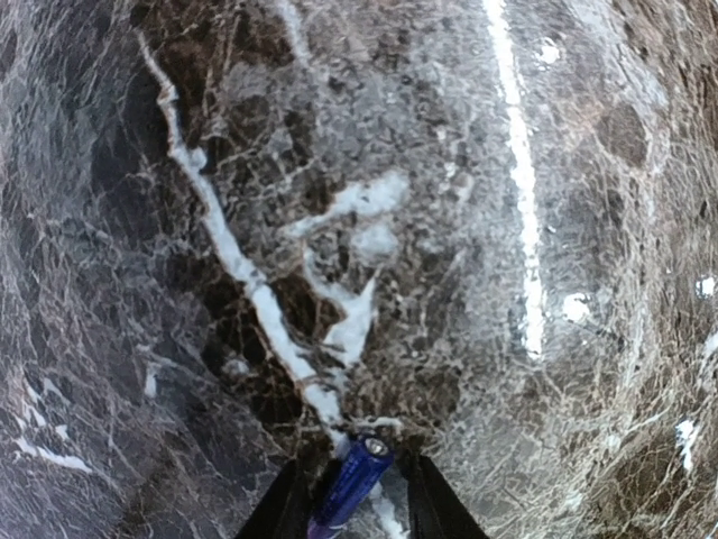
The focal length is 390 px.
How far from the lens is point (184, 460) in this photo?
9.5 cm

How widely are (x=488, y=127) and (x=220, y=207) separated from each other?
6.1 cm

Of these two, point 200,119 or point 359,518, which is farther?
point 359,518

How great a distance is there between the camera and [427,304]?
84mm

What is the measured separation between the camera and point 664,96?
0.234 ft

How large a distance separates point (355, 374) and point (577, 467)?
0.079 metres

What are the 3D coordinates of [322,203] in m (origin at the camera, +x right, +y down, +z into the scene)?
(-0.006, -0.014, 0.080)

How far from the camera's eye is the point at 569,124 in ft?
0.244

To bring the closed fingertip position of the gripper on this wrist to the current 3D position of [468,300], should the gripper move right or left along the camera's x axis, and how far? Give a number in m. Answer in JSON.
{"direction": "right", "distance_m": 0.024}

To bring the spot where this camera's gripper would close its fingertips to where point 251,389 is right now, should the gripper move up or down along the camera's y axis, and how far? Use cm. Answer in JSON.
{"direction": "up", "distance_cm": 2.5}

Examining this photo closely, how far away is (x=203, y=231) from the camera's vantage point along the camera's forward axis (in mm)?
81

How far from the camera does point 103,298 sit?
0.278ft

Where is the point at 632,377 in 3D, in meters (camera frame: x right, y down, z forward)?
(0.082, 0.031, 0.088)

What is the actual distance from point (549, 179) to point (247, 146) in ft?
0.220

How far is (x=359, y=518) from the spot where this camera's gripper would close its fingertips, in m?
0.020

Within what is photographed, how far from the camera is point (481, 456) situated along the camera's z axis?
93 mm

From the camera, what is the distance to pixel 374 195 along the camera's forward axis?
3.11 inches

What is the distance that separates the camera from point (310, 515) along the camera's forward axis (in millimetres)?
66

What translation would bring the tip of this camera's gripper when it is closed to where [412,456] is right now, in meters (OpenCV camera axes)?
(0.014, -0.005, 0.001)

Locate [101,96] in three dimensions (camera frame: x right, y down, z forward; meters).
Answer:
(-0.061, -0.043, 0.074)

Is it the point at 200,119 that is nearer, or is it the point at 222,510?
the point at 200,119

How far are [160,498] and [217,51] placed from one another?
129 mm

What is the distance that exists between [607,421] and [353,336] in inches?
3.24

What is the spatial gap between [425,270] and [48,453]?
14.2 centimetres
